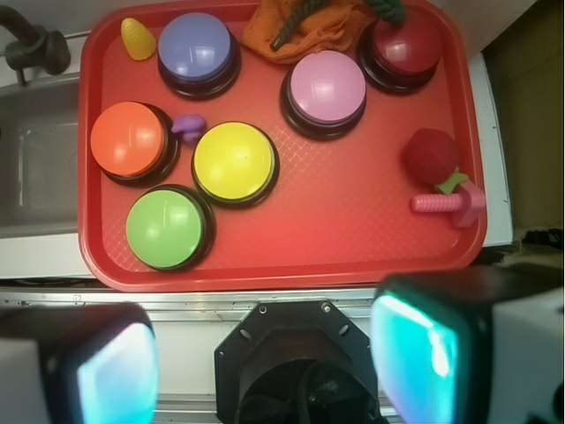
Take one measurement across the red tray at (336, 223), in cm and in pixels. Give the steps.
Physical size ≈ 42.2 cm
Edges: (79, 148), (478, 139)
Size in the image = √((478 - 79)² + (148 - 139)²) = 399 px
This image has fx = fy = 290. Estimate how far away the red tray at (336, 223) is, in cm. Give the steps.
Depth = focal length · physical size / size in the image = 290 · 42.2 / 399 = 30.7 cm
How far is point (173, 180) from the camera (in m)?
0.32
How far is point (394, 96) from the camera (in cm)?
31.2
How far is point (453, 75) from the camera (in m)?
0.30
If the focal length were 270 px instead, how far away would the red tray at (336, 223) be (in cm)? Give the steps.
Depth = focal length · physical size / size in the image = 270 · 42.2 / 399 = 28.6 cm
